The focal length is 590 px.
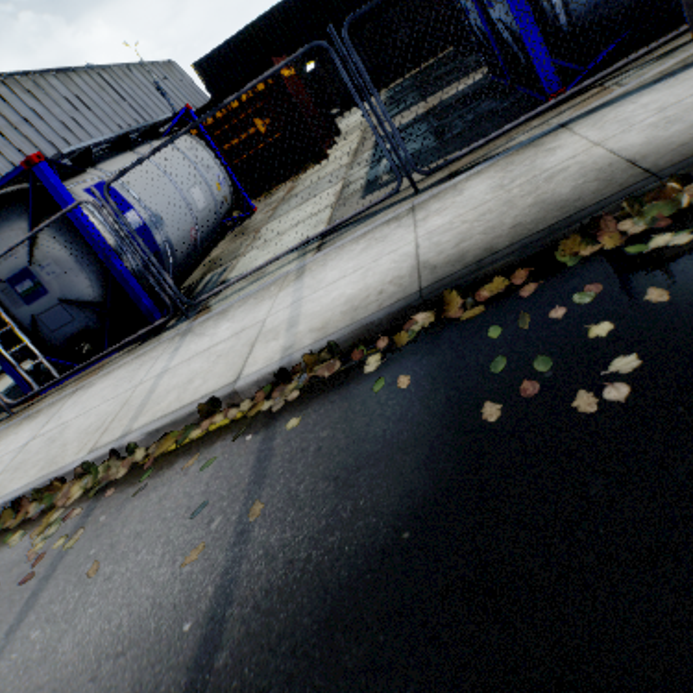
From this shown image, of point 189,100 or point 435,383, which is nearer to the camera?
point 435,383

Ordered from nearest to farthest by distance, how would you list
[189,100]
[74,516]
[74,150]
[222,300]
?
[74,516] → [222,300] → [74,150] → [189,100]

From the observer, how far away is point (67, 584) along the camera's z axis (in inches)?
168

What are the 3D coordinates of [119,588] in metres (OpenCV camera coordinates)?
(-1.48, 1.57, 3.85)

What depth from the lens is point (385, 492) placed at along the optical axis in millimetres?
3215

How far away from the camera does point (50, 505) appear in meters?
5.82

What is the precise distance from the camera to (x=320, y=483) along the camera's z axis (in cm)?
362

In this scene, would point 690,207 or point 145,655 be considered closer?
point 145,655

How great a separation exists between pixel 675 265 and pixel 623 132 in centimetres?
234

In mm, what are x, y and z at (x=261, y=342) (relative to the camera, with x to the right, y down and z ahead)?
(-851, -43, 5845)

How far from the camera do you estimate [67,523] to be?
17.1ft

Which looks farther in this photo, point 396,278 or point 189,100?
point 189,100

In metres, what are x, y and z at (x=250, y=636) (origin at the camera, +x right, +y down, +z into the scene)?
(-0.46, 1.38, 2.86)

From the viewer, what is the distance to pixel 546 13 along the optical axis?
23.6 feet

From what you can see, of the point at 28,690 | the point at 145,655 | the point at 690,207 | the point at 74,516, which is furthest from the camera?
the point at 74,516

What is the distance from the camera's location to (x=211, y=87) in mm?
30090

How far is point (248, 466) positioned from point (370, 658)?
2.09 metres

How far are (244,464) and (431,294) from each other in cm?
192

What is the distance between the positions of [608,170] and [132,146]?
976cm

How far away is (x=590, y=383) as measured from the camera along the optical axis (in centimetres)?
306

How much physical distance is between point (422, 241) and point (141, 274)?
5463mm

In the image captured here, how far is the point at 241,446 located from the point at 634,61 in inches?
258

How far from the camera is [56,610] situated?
4.04m
